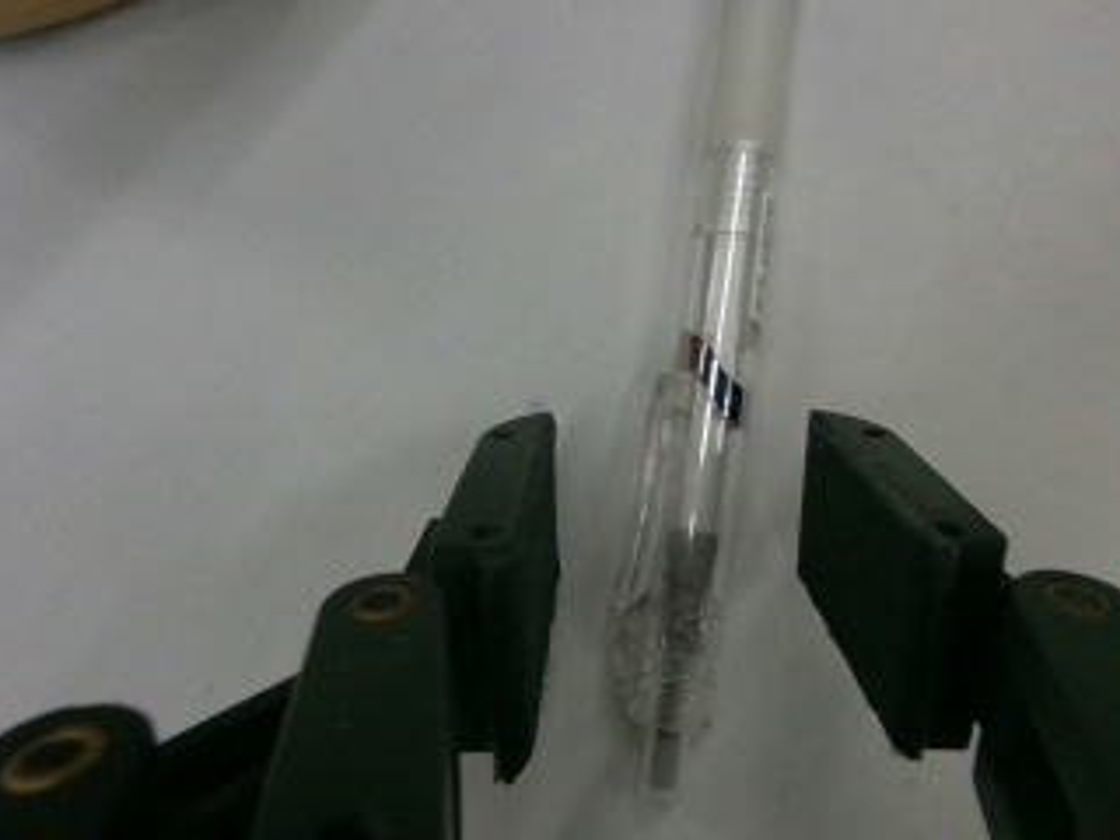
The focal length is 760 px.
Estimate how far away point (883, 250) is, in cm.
12.8
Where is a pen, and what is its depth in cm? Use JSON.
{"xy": [673, 572], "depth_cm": 11.2}
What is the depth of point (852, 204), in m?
0.128
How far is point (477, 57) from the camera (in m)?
0.127
